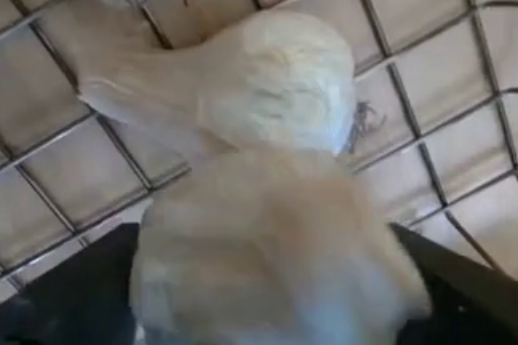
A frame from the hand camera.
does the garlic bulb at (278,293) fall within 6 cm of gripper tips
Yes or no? Yes
